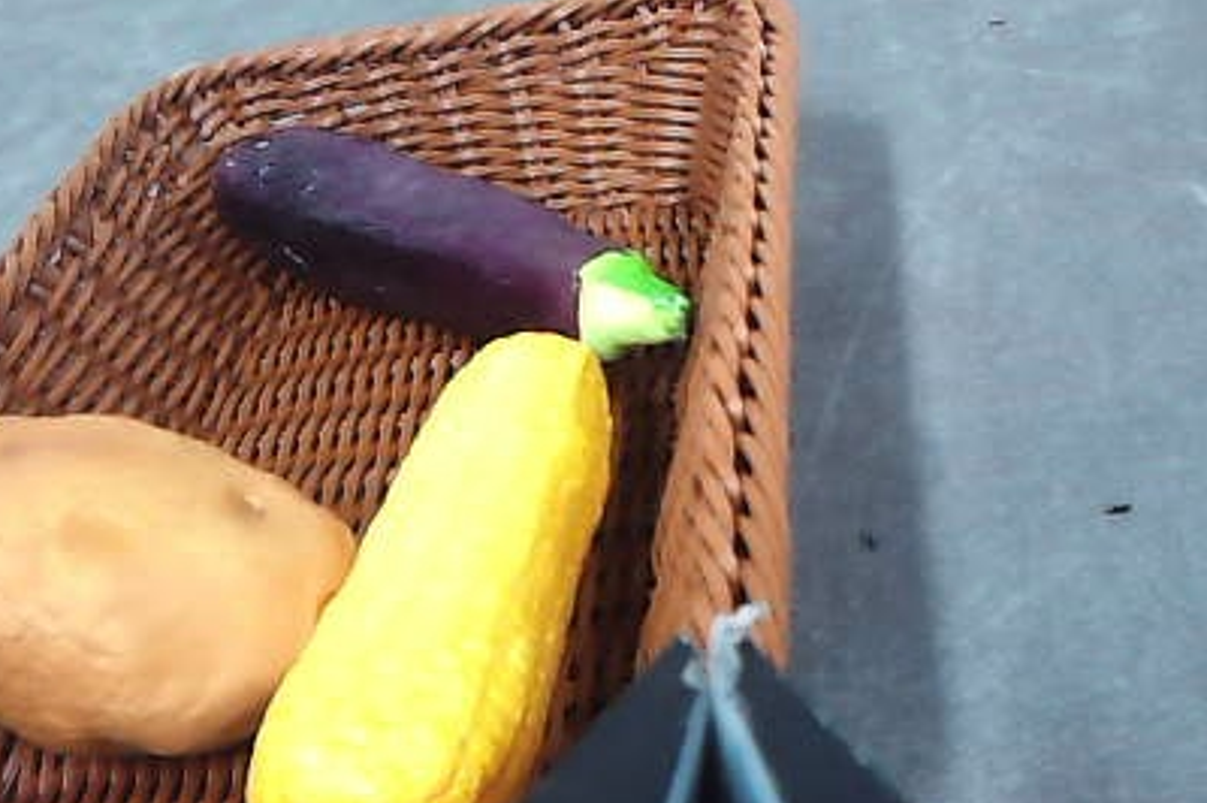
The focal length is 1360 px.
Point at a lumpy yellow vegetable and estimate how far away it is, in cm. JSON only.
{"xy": [439, 599], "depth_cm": 22.4}
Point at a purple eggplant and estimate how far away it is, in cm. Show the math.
Location: (420, 233)
Edges: (427, 320), (477, 178)
Size in pixels = sqrt((477 - 427)^2 + (320 - 178)^2) = 151 px
Physical size ≈ 3.8 cm
Depth = focal length * physical size / size in pixels = 1360 * 3.8 / 151 = 34.2 cm
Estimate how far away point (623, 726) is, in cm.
10.6
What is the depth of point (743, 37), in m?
0.353
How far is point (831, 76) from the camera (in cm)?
45.9
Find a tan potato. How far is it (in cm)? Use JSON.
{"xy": [104, 581], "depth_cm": 22.8}
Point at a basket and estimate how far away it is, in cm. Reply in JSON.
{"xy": [98, 291], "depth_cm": 34.1}
